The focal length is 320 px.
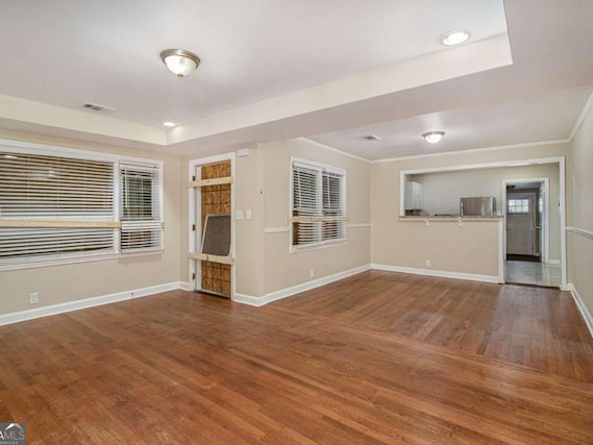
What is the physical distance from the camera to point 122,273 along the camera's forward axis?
4.77m

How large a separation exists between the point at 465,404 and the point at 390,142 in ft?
14.0

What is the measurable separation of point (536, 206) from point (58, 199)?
11.1 m

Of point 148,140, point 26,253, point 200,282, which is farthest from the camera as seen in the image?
point 200,282

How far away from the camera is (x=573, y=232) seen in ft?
16.0

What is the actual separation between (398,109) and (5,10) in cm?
308

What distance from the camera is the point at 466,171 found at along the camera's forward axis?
26.6 ft

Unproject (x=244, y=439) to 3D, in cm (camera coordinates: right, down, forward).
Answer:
(-30, 124, 183)

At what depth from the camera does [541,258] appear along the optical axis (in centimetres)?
852

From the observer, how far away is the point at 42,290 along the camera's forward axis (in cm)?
400

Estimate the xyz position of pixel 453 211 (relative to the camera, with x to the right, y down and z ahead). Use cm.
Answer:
(405, -30, 831)

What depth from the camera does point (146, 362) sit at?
2783 millimetres

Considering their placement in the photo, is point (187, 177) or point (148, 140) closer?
point (148, 140)

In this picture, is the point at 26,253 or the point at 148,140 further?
the point at 148,140

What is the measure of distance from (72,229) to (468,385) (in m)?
4.81

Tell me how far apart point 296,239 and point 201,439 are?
3.56m

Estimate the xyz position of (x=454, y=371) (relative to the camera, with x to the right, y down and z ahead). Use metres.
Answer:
(1.29, 1.22, 2.64)

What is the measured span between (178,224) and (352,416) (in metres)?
4.40

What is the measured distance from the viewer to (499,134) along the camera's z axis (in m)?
5.07

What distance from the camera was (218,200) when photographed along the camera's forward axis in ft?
17.0

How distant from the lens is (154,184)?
17.1 feet

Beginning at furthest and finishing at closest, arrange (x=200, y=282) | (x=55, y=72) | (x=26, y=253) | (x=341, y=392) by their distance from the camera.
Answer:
1. (x=200, y=282)
2. (x=26, y=253)
3. (x=55, y=72)
4. (x=341, y=392)

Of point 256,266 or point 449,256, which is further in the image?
point 449,256
